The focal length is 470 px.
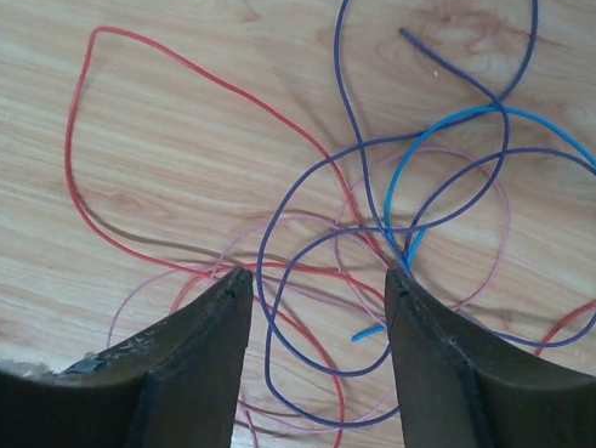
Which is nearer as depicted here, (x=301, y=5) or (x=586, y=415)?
(x=586, y=415)

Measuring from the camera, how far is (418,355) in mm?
100

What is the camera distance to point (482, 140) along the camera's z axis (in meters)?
0.19

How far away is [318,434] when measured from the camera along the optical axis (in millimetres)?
217

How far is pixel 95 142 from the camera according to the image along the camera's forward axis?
207mm

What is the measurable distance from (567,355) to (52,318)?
23.2cm

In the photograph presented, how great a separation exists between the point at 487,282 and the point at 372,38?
0.375 ft

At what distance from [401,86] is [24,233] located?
177 mm

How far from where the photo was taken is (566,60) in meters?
0.18

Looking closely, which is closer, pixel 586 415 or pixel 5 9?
pixel 586 415

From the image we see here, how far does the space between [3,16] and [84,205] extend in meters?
0.09

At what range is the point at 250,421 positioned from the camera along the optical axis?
0.719ft

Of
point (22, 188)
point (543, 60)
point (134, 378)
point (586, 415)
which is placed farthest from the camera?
point (22, 188)

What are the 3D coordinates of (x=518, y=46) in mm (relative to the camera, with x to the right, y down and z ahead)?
(90, -72, 186)

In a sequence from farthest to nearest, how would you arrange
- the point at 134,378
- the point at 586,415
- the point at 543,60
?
1. the point at 543,60
2. the point at 134,378
3. the point at 586,415

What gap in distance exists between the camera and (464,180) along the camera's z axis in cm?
19.6

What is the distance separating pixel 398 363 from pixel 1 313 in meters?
0.19

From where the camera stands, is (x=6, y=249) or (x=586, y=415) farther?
(x=6, y=249)

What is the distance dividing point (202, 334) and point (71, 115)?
5.98 inches

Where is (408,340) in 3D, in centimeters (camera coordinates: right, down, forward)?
(2.6, 2.8, 11.1)

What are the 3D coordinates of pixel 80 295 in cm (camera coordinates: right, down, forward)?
(-9.8, 3.2, 21.7)

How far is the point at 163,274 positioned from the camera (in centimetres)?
21.1

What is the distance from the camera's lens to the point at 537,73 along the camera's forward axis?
18.7cm
